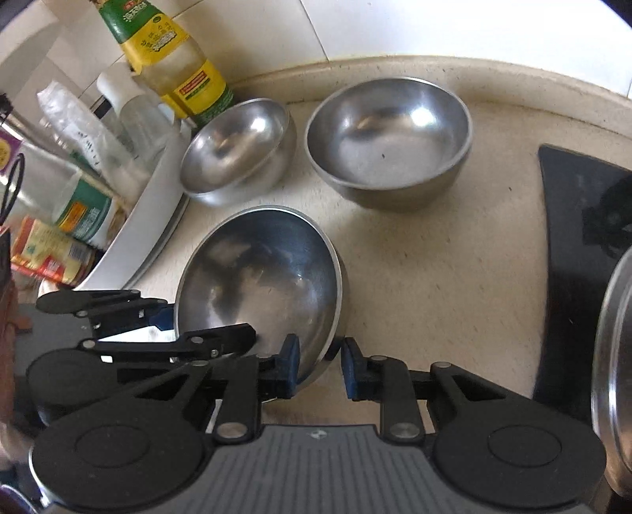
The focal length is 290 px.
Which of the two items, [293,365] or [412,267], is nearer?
[293,365]

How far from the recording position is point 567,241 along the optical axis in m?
0.147

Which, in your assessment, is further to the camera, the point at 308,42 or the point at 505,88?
the point at 308,42

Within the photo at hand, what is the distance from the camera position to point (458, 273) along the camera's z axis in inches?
6.97

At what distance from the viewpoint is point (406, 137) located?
201 millimetres

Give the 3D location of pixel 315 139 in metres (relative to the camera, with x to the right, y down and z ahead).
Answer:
(0.000, -0.094, 0.191)

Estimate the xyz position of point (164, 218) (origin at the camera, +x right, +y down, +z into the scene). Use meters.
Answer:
(-0.156, -0.057, 0.273)

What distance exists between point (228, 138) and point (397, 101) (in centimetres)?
16.1

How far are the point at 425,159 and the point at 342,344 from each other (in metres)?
0.149

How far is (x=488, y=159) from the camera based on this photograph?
0.196 metres

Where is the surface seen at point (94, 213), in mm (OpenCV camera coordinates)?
(-216, -59, 226)

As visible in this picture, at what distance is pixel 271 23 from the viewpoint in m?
0.216

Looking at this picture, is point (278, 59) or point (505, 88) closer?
point (505, 88)

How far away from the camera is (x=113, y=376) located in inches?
4.00

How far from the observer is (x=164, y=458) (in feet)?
0.140

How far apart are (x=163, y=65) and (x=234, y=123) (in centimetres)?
10.1

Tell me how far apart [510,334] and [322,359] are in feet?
0.395

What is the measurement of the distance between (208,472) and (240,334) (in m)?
0.118

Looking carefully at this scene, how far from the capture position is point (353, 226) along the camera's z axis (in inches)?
8.56

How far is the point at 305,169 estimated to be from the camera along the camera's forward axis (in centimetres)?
25.7

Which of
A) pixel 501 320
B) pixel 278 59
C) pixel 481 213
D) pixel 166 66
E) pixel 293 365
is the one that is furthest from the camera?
pixel 278 59

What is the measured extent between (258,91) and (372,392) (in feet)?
1.125

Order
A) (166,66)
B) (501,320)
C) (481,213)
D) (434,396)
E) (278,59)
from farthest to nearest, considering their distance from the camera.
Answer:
(278,59), (166,66), (481,213), (501,320), (434,396)
